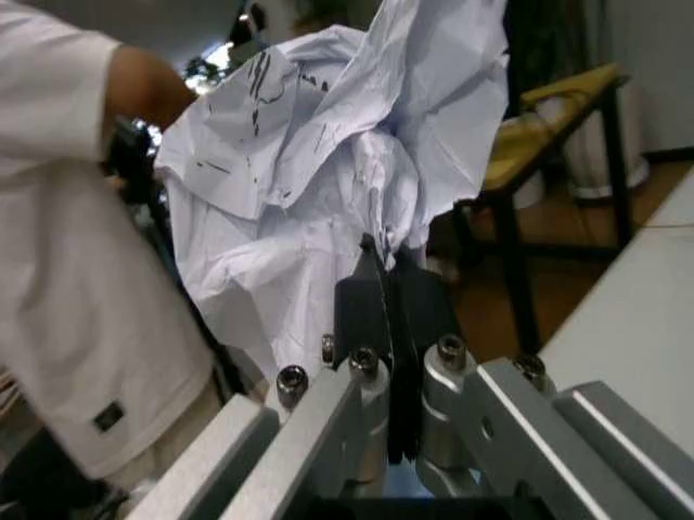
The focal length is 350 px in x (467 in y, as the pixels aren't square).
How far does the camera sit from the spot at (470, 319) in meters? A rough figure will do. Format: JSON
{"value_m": 1.9}
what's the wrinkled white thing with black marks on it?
a crumpled sheet of paper
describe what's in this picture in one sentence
a metal gripper with black fingers is holding a crumpled sheet of white paper with black marks on it, with a person in a light shirt on the left and a yellow-seated chair or stool in the background.
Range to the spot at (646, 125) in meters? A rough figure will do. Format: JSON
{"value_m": 2.1}
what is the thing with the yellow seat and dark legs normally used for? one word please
sitting
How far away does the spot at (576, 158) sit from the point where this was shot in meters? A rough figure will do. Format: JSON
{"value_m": 2.1}
